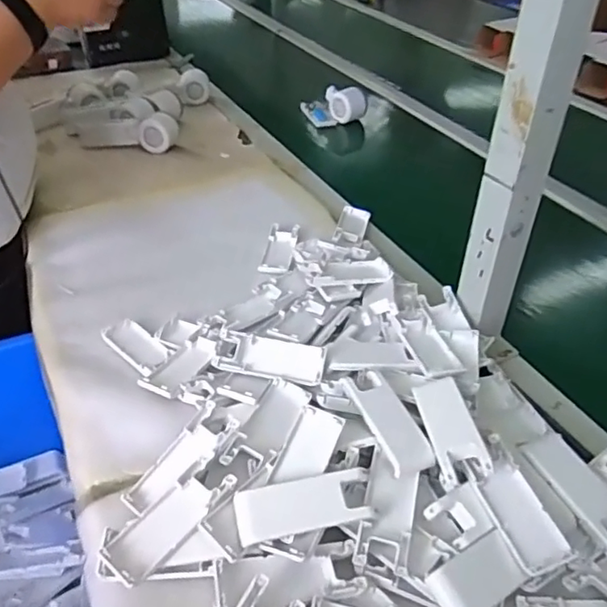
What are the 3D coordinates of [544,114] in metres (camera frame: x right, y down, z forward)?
(0.198, -0.156, 0.482)

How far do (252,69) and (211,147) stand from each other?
6.321 feet

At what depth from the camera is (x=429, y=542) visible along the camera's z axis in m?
0.436

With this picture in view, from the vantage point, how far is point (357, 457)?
0.476 m

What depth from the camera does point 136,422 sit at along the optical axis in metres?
0.525

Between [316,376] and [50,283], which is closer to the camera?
[316,376]

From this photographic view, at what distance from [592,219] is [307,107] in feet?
1.825

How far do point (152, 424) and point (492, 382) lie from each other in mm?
323

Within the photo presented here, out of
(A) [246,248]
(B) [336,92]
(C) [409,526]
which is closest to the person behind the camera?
(C) [409,526]

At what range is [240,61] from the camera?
275.8cm

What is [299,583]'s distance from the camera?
0.414 metres

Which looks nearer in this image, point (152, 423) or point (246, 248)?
point (152, 423)

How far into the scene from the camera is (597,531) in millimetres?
447

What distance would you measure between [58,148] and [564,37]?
836 mm

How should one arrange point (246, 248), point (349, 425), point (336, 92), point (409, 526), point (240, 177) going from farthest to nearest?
point (336, 92) → point (240, 177) → point (246, 248) → point (349, 425) → point (409, 526)

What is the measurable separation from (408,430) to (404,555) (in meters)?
0.106

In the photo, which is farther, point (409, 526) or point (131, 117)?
point (131, 117)

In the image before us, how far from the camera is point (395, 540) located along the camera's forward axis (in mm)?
429

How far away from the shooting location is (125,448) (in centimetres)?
50.9

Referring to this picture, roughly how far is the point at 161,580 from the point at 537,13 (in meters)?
0.511

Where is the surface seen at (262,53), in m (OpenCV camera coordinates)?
(-0.188, -1.153, 2.703)

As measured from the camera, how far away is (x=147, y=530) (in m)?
0.430

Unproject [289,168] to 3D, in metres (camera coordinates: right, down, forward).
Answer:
(-0.023, -0.220, 0.952)
